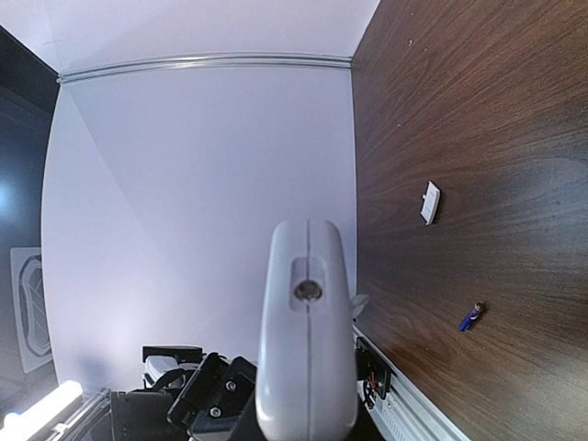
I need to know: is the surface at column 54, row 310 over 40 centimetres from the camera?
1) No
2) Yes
2)
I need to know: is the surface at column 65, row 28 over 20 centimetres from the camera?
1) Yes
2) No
1)
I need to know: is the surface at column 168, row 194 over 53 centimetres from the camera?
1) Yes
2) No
1)
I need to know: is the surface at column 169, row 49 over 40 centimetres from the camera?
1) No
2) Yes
2)
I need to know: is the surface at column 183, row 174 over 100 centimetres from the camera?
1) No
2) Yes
1)
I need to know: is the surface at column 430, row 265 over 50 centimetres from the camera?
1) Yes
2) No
2)
